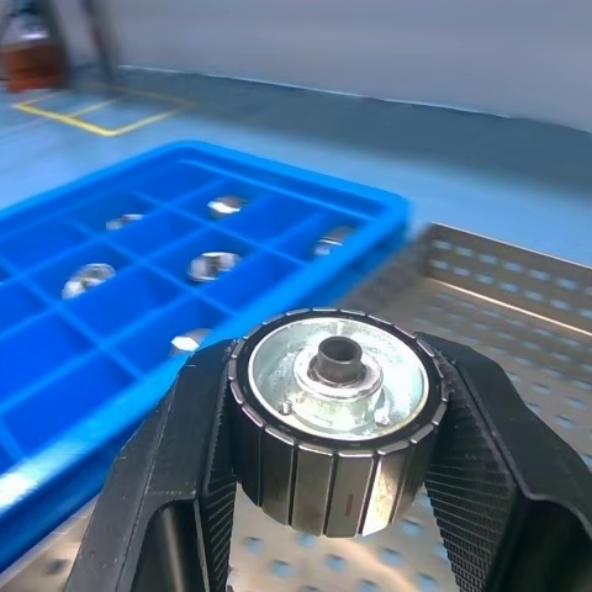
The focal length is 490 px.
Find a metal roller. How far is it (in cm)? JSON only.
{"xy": [338, 395], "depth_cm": 7.2}
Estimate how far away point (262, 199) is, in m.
0.380
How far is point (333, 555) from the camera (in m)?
0.195
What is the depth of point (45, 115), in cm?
78.8
